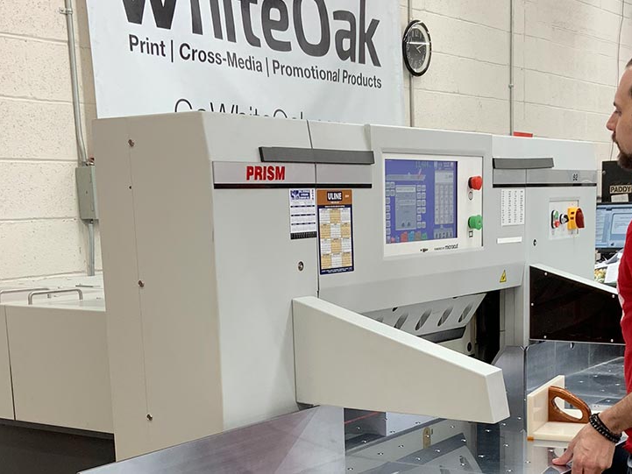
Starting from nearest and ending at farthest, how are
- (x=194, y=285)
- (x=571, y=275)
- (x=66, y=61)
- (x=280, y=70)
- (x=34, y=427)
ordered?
(x=194, y=285) → (x=34, y=427) → (x=571, y=275) → (x=66, y=61) → (x=280, y=70)

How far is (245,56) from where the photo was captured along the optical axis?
279 cm

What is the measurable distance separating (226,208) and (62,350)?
53 cm

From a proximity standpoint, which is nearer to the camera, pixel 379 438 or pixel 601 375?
pixel 379 438

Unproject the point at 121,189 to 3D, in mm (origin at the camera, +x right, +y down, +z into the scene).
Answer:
(-330, -81, 1234)

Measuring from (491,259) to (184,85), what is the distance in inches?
55.3

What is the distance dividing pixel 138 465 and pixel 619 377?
4.81ft

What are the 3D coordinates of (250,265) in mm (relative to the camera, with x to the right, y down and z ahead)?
(-107, 48, 1175)

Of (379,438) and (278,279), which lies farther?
(379,438)

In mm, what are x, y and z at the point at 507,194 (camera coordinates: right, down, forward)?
(468, -105, 1695)

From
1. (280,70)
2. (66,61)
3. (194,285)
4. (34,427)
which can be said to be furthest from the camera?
(280,70)

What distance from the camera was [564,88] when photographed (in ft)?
15.6

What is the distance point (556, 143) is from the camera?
1.85 m

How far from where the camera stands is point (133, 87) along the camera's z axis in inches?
96.6

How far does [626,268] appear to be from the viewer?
1.25 m

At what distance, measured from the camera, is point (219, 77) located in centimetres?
269

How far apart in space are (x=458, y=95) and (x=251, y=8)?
1.60 m

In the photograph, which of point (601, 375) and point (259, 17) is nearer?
point (601, 375)

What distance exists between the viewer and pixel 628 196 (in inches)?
159

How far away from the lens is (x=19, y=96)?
233cm

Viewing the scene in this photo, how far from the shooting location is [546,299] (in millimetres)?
1791

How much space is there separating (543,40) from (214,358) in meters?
4.04

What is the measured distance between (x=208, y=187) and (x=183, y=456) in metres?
0.41
